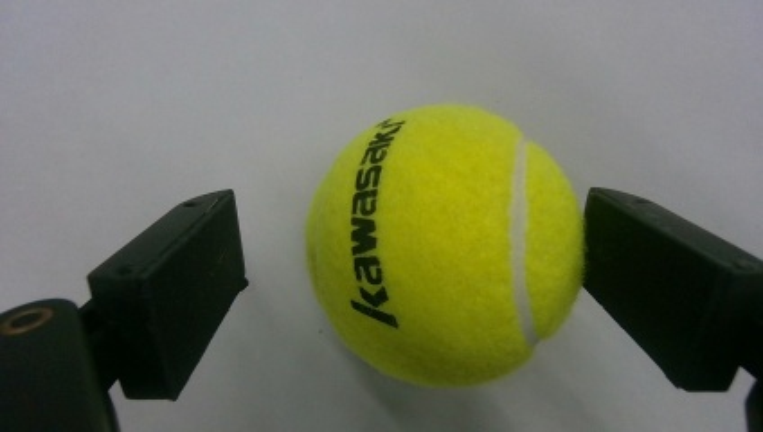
- I'm about to grab the yellow tennis ball at 447,220. How wide is it in inches?
= 2.1
